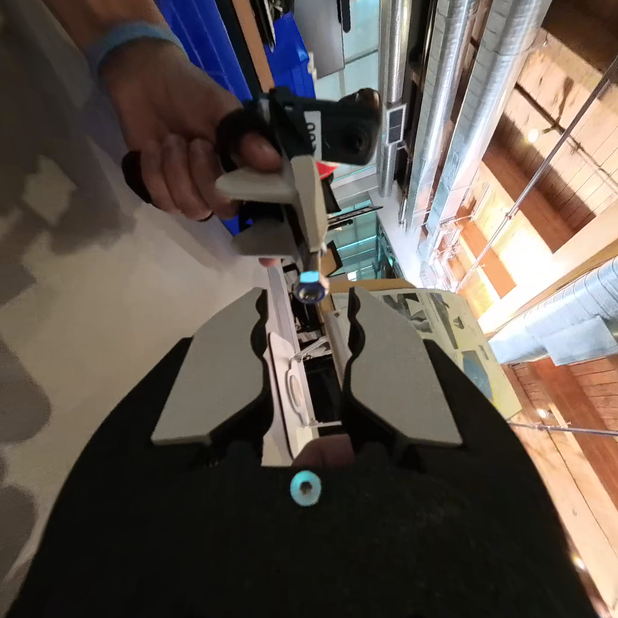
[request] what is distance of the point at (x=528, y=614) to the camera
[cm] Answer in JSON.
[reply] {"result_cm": 3.6}
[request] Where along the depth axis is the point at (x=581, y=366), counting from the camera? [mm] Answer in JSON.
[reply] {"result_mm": 3226}
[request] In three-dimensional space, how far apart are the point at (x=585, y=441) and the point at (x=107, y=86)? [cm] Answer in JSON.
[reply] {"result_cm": 490.9}
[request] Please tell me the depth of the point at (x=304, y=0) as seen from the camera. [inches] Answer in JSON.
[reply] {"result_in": 108.6}
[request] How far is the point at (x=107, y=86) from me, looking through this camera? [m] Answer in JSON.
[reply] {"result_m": 0.183}
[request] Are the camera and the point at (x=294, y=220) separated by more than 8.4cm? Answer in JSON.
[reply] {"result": true}
